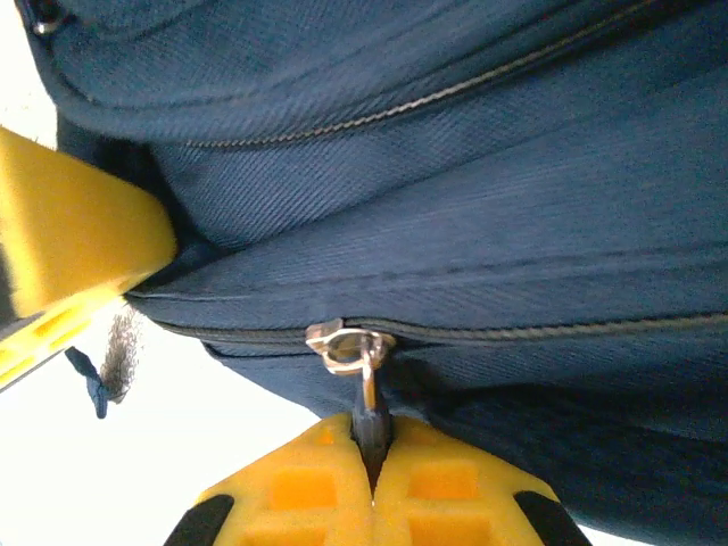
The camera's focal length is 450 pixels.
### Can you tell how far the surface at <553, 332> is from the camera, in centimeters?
7.1 centimeters

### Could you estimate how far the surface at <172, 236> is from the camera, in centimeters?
10.6 centimeters

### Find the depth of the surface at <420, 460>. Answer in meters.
0.072 meters

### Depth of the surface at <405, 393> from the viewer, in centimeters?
9.3 centimeters

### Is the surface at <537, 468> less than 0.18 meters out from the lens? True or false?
true

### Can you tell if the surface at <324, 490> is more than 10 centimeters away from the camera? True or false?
false

